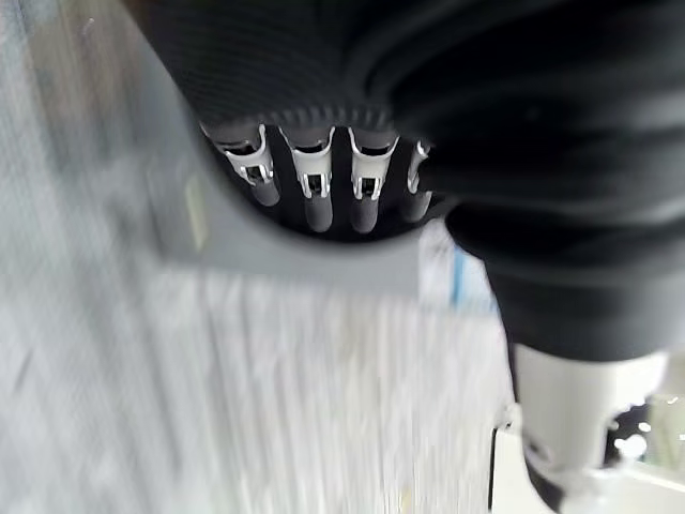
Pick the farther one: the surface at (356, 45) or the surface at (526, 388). the surface at (526, 388)
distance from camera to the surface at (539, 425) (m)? around 0.086 meters
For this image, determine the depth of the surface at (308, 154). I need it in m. around 0.121 meters
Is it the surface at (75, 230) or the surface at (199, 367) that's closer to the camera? the surface at (75, 230)
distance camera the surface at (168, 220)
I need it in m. around 0.548 meters
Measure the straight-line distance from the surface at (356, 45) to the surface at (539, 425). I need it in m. around 0.096 meters
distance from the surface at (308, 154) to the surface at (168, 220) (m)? around 0.512 meters
